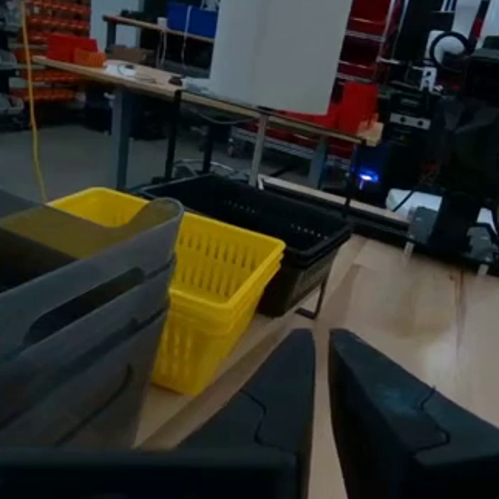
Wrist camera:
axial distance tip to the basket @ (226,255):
9.4 inches
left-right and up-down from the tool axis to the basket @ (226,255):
left: 1.9 inches; down: 2.2 inches
